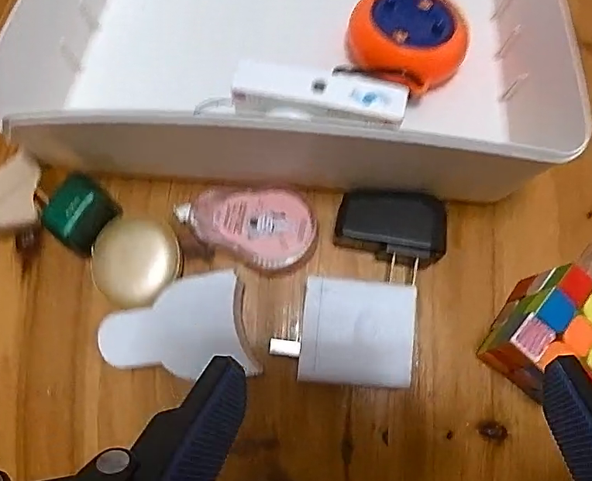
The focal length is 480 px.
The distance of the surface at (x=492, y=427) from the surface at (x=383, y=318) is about 9.0 centimetres.
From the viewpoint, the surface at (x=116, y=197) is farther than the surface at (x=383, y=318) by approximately 4.9 centimetres.
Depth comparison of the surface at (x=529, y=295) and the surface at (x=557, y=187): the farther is the surface at (x=557, y=187).
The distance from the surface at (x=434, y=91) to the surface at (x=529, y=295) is 14.0 centimetres.
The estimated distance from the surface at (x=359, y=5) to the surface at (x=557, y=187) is 16.7 centimetres.
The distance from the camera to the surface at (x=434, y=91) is 27.6 centimetres.
